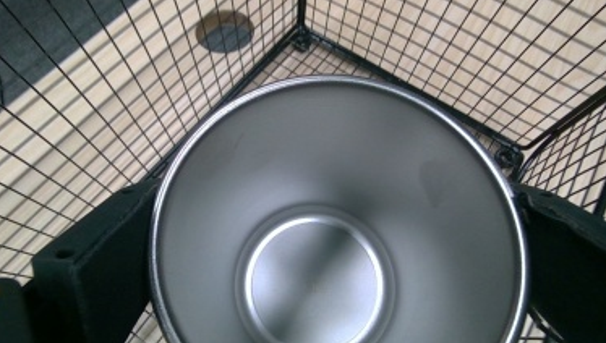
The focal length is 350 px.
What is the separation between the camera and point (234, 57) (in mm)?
284

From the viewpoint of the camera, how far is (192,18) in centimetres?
30.4

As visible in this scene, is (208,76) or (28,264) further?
(208,76)

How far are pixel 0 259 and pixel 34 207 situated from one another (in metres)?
0.04

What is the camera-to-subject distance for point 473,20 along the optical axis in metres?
0.31

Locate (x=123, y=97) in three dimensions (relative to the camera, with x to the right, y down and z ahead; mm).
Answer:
(-135, -56, 264)

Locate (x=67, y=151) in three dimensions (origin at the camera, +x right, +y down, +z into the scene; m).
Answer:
(-0.165, -0.014, 0.244)

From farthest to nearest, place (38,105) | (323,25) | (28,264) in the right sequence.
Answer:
(323,25), (38,105), (28,264)

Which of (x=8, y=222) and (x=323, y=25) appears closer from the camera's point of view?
(x=8, y=222)

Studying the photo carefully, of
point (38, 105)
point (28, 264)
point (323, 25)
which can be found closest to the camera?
point (28, 264)

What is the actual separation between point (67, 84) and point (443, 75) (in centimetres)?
29.3

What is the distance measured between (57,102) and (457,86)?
1.006 feet

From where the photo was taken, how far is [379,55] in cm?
27.3

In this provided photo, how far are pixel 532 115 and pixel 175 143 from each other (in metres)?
0.27

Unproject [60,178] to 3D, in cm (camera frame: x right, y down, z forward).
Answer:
(-16.4, 0.5, 23.4)

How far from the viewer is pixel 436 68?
0.29 metres

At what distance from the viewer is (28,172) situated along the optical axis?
0.24 meters

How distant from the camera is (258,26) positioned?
11.87 inches

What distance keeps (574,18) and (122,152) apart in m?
0.40

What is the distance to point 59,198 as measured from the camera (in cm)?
22.9

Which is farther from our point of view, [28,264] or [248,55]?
[248,55]

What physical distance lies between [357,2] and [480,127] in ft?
0.51

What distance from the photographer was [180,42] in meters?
0.29
